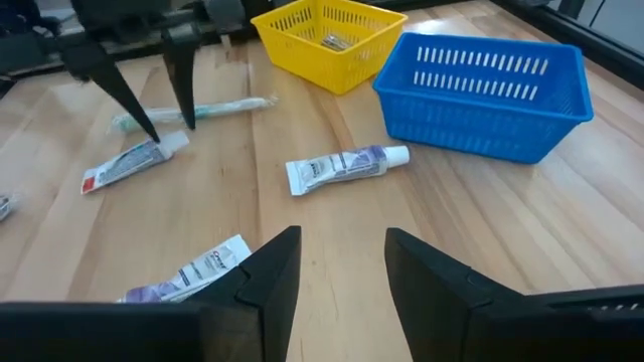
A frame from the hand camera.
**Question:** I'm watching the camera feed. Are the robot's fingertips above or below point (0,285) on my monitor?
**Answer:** above

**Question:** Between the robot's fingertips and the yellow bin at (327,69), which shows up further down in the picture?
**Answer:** the robot's fingertips

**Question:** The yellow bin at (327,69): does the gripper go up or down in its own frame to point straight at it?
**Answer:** up

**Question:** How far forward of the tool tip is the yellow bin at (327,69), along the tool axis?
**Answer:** 0.264 meters

